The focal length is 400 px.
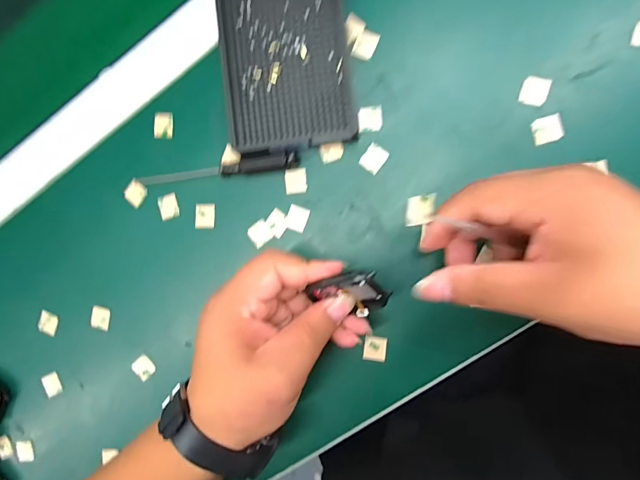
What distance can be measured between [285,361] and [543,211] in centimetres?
15.2

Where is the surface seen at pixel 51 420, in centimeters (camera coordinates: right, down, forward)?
(-22.8, 15.3, 32.9)

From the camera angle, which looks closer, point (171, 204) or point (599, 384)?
point (171, 204)

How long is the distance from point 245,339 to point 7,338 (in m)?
0.25

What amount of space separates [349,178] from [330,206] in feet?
0.08

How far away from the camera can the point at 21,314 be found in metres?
0.33

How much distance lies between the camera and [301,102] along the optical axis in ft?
0.95

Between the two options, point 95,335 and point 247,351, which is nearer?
point 247,351

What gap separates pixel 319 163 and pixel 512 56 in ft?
0.49

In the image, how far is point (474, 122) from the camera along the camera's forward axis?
11.47 inches

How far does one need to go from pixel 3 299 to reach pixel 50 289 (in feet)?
0.16

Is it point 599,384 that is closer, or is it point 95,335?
point 95,335

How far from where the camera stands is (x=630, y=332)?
0.20 metres

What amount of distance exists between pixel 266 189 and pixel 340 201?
2.24 inches

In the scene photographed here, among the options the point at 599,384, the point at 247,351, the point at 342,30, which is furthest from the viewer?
the point at 599,384

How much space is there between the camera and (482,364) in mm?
391

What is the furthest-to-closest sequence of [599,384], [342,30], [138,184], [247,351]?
1. [599,384]
2. [138,184]
3. [342,30]
4. [247,351]

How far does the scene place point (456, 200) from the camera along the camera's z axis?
0.735ft

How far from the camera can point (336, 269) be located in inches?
9.59

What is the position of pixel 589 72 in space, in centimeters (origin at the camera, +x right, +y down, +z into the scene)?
(17.6, -11.0, 27.9)

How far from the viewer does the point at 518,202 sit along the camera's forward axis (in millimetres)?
204

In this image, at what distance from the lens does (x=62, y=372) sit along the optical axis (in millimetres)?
327

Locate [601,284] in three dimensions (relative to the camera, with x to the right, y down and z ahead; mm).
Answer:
(126, 20, 191)
